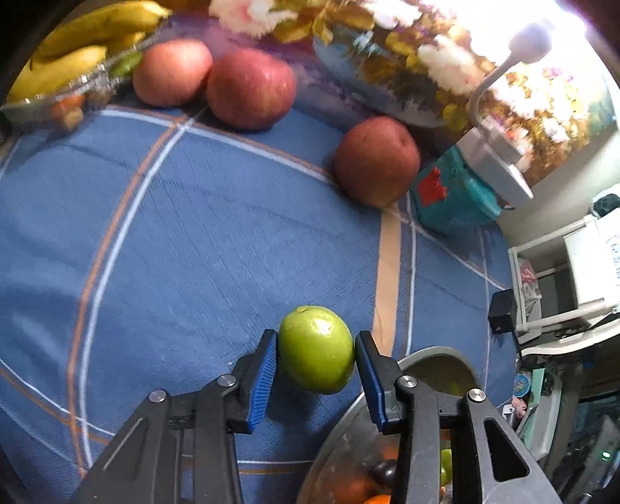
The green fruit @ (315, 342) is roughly 3.8 centimeters across.
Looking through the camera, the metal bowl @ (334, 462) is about 13.8 centimeters away.
